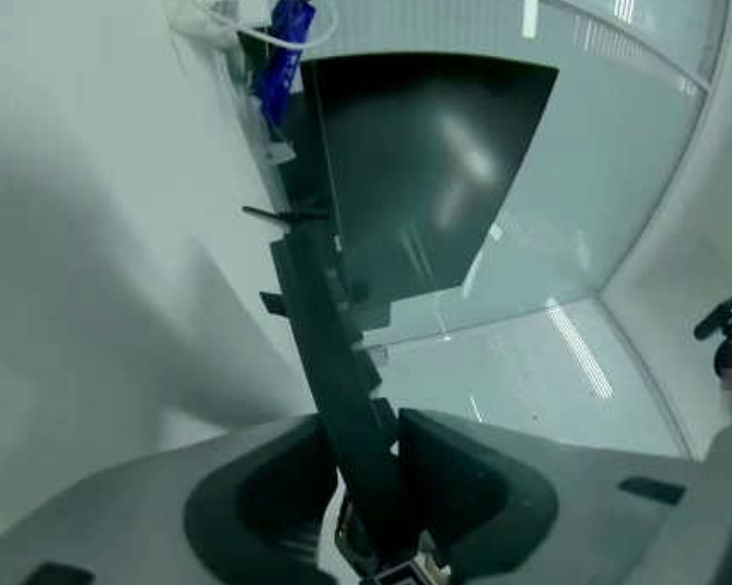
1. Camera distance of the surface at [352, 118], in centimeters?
Looks like 28.6 cm.
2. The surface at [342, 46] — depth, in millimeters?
368 mm or so.
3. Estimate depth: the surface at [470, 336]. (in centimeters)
The surface at [470, 336] sits about 118.1 cm away.
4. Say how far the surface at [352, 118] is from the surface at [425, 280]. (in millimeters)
Roughly 481 mm in a straight line.
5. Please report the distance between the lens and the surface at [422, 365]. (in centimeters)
I'd say 110.9 cm.
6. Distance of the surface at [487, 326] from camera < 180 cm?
Yes
